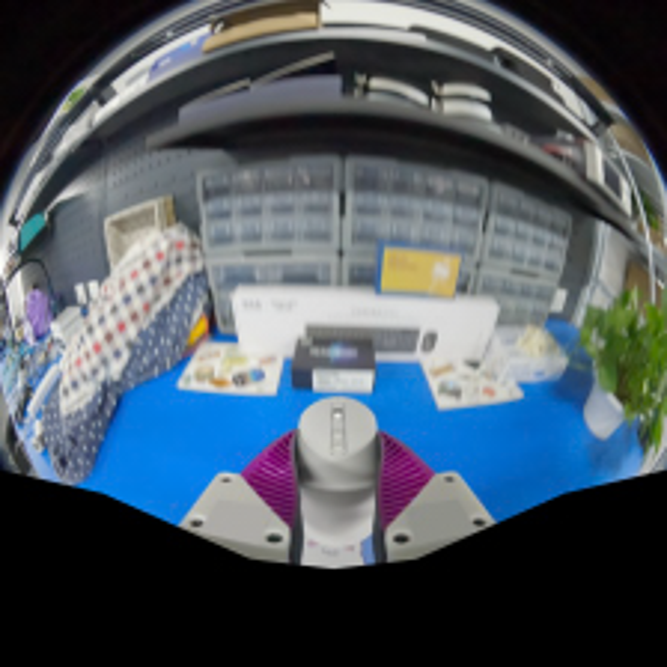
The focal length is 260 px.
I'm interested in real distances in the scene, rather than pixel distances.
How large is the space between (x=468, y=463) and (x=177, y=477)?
0.43m

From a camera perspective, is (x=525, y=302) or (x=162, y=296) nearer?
(x=162, y=296)

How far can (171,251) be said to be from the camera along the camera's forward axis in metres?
0.48

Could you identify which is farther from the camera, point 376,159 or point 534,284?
point 534,284

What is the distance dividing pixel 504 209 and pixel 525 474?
49.1cm

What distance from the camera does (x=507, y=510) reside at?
0.23m

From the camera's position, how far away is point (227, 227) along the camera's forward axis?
45.9cm

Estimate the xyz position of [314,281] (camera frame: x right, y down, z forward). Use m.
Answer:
(-0.040, -0.102, 0.512)

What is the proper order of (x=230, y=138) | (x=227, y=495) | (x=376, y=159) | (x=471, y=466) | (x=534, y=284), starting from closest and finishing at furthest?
(x=227, y=495) < (x=471, y=466) < (x=376, y=159) < (x=230, y=138) < (x=534, y=284)

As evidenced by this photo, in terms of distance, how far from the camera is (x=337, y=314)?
1.567 feet

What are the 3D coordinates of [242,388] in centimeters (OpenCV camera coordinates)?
(-16.7, 10.2, 45.0)

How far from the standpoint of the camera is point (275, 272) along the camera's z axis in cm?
50.5

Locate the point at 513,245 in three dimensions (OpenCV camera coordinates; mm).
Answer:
(386, -187, 438)

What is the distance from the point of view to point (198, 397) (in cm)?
42.3

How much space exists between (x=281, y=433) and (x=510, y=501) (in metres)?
0.37

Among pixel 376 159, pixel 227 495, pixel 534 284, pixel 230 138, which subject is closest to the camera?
pixel 227 495

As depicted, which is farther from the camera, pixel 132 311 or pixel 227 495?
pixel 132 311

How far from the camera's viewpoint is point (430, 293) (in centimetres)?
44.6

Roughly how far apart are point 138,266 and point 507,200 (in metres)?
0.77

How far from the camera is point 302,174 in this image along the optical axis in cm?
39.8

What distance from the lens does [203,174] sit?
0.39 meters

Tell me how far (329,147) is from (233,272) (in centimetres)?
36.2

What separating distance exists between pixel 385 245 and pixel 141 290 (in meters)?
0.47
